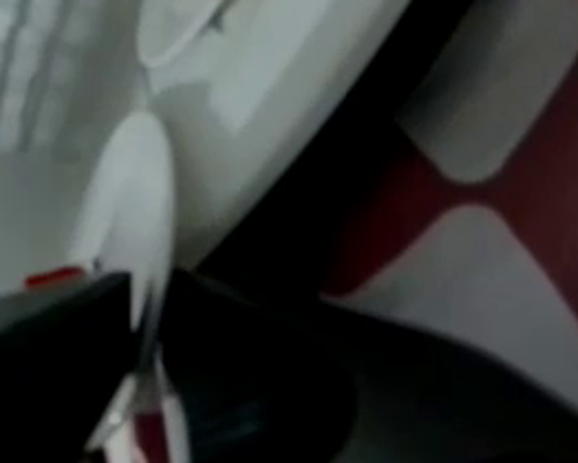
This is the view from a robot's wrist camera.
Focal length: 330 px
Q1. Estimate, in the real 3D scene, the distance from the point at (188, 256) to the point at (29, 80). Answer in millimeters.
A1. ~220 mm

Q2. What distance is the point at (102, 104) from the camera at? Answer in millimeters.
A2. 245 mm or so.

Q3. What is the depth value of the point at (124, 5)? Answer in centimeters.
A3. Close to 19 cm.

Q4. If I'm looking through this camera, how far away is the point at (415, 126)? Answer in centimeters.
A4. The depth is 11 cm.

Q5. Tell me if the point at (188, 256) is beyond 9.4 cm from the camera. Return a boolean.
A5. True

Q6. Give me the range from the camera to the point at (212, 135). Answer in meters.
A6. 0.11 m, roughly.

